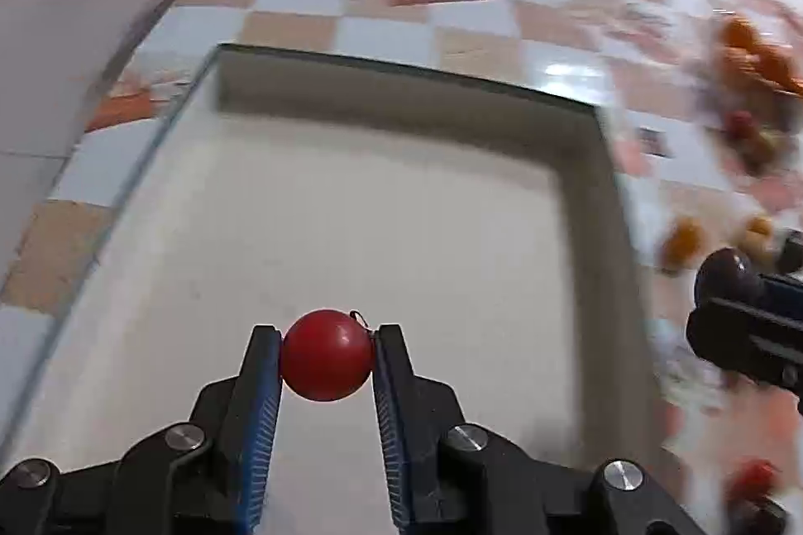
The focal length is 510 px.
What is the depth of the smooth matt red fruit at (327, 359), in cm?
11.9
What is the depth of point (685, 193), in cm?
24.8
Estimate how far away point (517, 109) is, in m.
0.240
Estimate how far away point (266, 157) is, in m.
0.253
